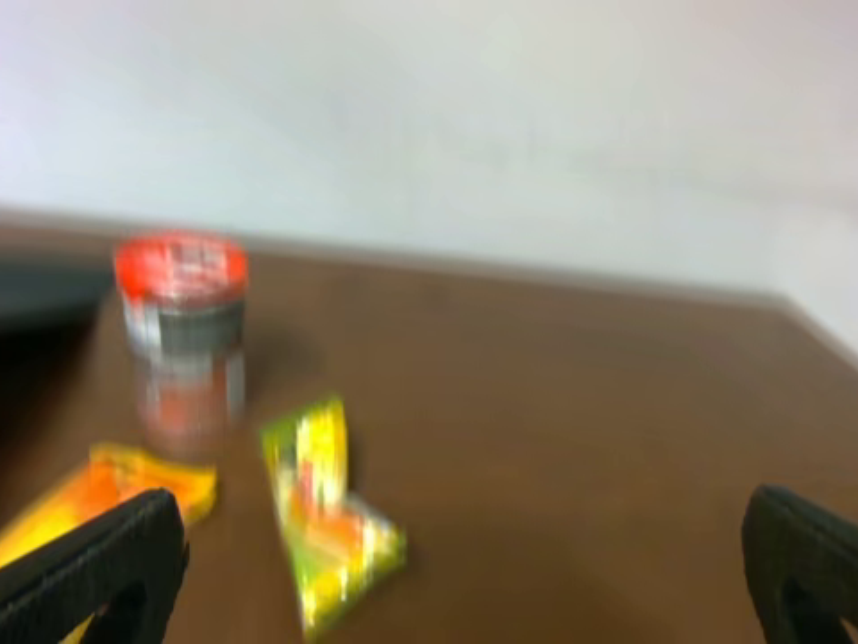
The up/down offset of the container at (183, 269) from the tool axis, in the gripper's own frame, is 1.5 inches down.
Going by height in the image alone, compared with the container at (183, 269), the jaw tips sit lower.
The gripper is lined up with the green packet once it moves 2.1 inches to the left and 5.4 inches down.
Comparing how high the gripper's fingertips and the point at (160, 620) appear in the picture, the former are higher.
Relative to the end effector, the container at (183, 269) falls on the left.
